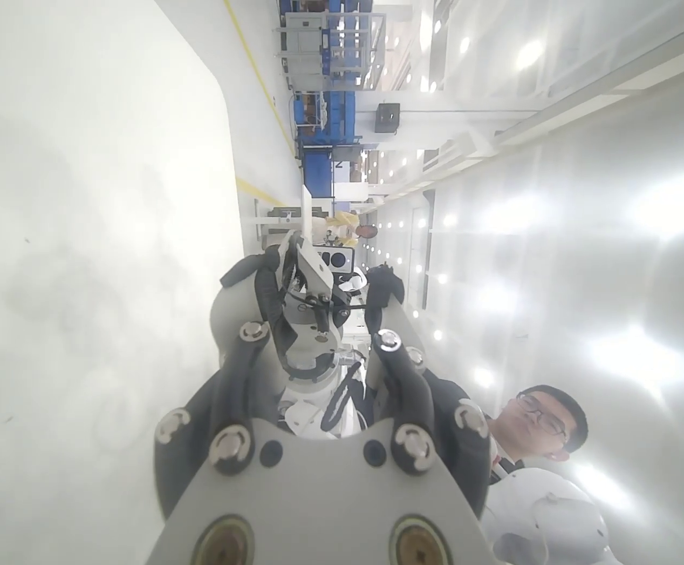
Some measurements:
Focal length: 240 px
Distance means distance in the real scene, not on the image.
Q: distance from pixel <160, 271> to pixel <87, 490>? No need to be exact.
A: approximately 201 mm
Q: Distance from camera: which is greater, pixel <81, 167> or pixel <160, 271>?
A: pixel <160, 271>
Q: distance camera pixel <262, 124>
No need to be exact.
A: approximately 3132 mm
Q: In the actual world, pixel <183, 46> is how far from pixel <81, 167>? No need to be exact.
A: approximately 275 mm
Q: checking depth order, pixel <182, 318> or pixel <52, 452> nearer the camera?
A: pixel <52, 452>
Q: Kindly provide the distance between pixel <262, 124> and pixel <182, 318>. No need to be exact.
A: approximately 3643 mm
